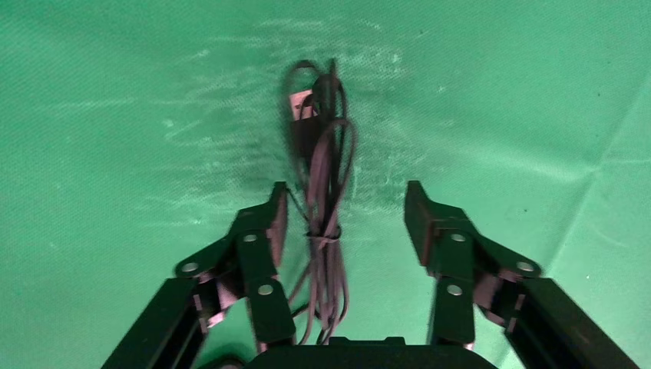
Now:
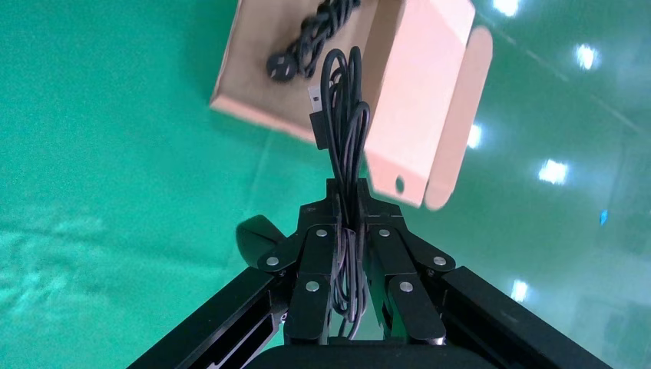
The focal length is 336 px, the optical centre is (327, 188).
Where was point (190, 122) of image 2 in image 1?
out of view
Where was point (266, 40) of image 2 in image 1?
out of view
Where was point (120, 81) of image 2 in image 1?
out of view
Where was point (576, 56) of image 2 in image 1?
out of view
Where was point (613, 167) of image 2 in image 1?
out of view
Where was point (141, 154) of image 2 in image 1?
out of view
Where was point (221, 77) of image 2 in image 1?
out of view
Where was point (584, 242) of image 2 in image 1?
out of view
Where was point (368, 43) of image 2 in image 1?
out of view
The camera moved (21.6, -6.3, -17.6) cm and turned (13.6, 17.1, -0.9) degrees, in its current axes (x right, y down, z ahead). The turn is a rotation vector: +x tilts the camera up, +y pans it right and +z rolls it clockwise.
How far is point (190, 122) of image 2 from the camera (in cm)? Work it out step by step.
In image 1: out of view, so can't triangulate
Depth by eye: about 35.8 cm
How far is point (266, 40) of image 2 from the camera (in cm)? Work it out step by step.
In image 1: out of view, so can't triangulate
Depth by eye: about 38.7 cm
